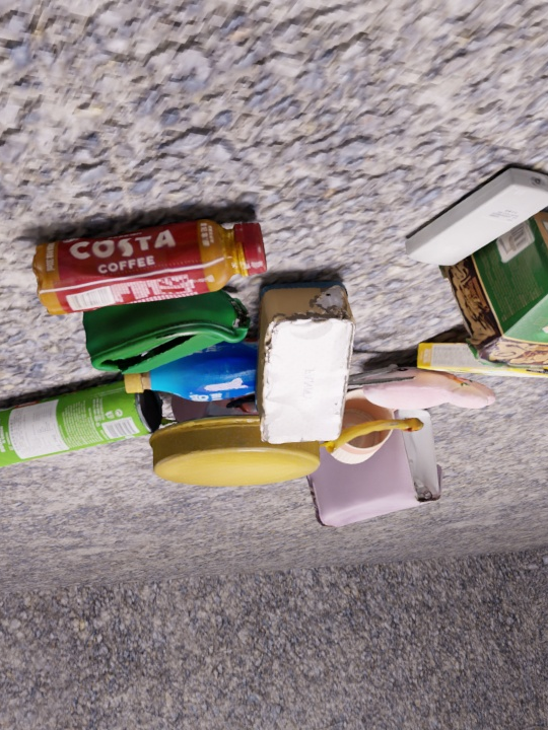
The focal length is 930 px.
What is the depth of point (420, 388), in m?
1.099
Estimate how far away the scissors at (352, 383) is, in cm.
104.7
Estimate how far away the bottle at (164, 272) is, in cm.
72.4
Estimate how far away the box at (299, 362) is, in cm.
90.8
